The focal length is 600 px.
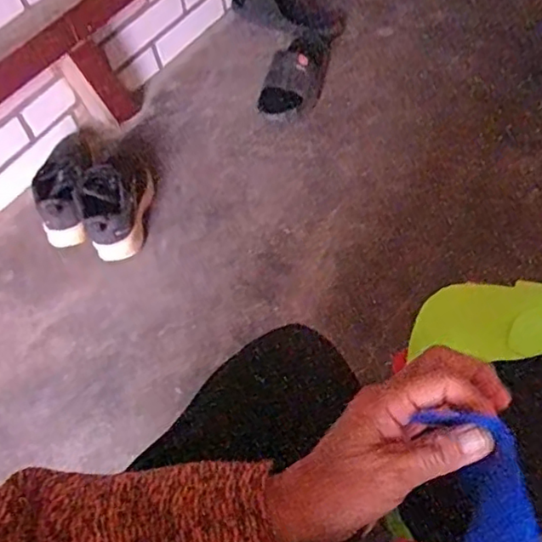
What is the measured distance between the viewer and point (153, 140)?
133.2cm

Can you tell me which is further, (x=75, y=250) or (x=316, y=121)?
(x=316, y=121)

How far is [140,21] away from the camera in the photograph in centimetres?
133.2

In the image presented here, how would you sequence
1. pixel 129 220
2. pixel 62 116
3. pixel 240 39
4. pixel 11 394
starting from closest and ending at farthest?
pixel 11 394, pixel 129 220, pixel 62 116, pixel 240 39

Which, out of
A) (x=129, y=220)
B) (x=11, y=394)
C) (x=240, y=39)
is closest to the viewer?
(x=11, y=394)

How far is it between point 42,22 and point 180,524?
1.051 m

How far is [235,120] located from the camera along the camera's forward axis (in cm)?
133.8

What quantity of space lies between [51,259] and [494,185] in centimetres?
83.6

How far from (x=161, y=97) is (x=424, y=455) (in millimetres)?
1248

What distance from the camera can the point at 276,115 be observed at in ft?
4.310

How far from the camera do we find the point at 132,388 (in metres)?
1.008

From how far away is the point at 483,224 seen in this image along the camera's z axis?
1105 millimetres

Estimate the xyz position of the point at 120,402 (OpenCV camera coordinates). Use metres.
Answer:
(-0.246, 0.219, 0.994)

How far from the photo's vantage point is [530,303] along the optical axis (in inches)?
19.75

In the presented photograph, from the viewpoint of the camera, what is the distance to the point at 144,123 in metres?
1.358

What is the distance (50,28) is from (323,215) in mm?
565

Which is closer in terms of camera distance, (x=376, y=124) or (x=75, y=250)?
(x=75, y=250)

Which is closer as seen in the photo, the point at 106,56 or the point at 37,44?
the point at 37,44

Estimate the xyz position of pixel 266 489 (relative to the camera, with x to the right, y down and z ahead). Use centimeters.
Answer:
(-0.2, 11.5, 30.6)

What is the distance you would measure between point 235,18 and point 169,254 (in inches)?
26.05

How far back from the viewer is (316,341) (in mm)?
522

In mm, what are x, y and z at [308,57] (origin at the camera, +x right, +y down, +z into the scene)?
(83, -440, 1333)

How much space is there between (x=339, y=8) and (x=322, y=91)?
27.1 centimetres
